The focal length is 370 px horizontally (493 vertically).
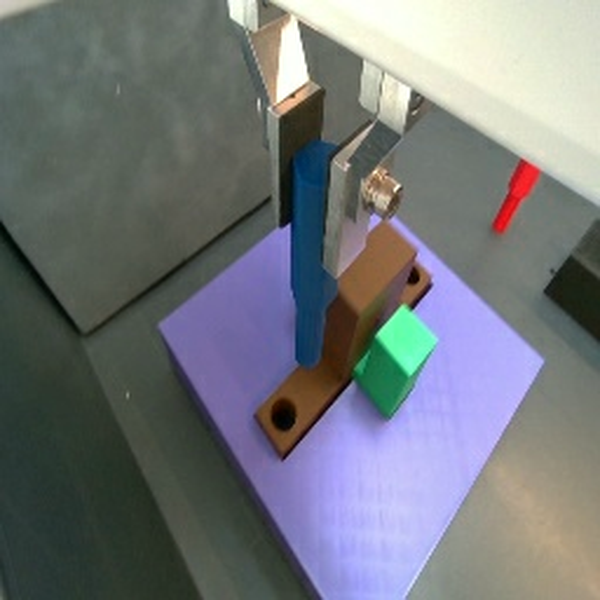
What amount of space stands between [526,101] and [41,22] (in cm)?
39.3

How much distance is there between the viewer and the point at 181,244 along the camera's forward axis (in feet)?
1.291

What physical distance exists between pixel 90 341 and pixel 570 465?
451 millimetres

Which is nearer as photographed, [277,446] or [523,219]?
[277,446]

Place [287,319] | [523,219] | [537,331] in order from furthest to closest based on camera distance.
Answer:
[523,219], [537,331], [287,319]

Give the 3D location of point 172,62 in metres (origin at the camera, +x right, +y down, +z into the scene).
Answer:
(-0.123, -0.185, 0.373)

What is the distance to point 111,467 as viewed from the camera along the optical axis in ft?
0.874

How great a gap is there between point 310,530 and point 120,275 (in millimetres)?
259

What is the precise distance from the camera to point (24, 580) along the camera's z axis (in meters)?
0.151

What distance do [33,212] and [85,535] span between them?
0.756 feet

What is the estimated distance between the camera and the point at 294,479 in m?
0.253

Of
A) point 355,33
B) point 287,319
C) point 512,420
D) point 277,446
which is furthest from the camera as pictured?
point 512,420

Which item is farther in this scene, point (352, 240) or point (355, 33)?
point (352, 240)

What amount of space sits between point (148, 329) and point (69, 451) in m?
0.141

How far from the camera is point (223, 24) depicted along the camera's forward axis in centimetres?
39.7

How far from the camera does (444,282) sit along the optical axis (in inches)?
13.26

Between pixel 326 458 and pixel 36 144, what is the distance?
31.8 centimetres

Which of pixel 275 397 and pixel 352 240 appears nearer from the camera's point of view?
pixel 352 240

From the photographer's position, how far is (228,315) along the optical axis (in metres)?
0.310

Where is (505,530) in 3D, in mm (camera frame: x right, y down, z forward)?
(172, 139, 295)

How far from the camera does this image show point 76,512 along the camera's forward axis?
0.204 meters

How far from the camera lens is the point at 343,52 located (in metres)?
0.482

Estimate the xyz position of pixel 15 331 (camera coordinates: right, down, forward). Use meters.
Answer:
(-0.193, 0.015, 0.252)
